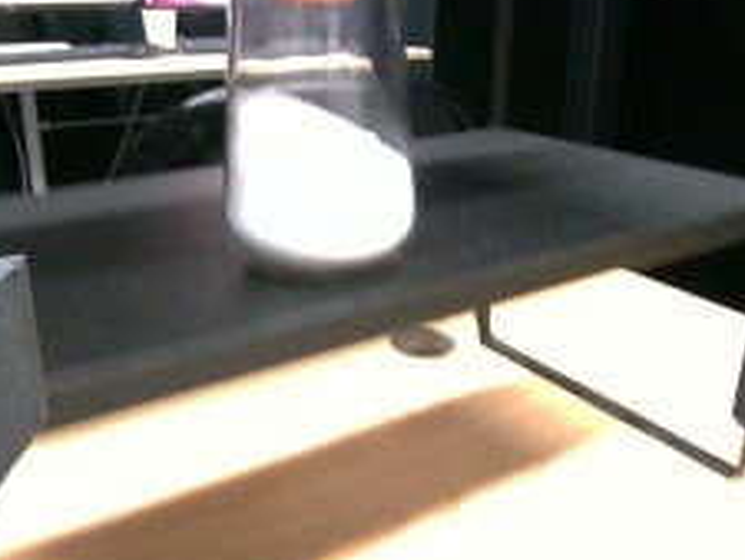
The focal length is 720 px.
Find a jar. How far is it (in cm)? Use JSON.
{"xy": [316, 91], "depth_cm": 21.6}
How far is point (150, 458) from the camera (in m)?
0.430
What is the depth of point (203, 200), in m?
0.316
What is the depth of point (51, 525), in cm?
37.7
